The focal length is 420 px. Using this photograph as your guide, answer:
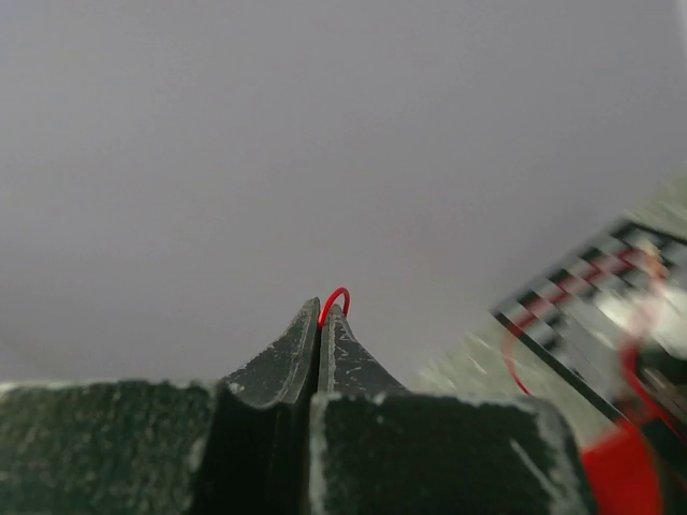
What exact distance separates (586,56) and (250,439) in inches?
33.85

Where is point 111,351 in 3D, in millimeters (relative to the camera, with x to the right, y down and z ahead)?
(-369, 146, 665)

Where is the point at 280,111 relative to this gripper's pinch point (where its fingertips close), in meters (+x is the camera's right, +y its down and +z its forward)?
(-0.082, -0.232, 0.453)

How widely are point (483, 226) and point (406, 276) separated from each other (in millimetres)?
168

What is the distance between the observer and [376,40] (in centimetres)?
60.4

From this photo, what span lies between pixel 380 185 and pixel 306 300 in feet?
0.760

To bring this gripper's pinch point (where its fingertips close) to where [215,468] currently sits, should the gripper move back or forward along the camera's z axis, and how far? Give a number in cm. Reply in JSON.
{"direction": "back", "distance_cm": 11.3}

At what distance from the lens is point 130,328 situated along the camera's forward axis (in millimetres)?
660

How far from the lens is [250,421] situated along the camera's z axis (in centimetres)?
4.4

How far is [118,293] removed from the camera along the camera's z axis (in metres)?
0.637

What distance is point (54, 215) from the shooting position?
22.54 inches

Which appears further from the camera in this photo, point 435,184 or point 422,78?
point 435,184

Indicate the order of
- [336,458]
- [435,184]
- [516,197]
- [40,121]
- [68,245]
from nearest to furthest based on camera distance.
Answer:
[336,458] < [40,121] < [68,245] < [435,184] < [516,197]

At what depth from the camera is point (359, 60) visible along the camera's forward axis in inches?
23.89

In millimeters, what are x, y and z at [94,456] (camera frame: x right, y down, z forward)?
(-18, 15, 31)

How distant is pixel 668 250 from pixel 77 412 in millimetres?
858

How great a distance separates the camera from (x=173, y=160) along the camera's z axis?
1.928 ft

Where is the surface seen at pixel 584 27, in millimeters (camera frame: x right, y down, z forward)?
(398, -383, 682)

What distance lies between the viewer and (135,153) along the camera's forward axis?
22.50 inches

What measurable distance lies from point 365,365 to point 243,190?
1.892 feet

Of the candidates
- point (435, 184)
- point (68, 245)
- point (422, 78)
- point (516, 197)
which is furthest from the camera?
point (516, 197)

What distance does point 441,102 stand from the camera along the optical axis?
2.178ft

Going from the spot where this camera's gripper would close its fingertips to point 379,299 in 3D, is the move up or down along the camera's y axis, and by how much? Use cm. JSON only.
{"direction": "down", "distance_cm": 5.4}

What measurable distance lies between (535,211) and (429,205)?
0.714 ft

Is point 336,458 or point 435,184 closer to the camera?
point 336,458

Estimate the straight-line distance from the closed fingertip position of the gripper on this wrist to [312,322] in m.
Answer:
0.030
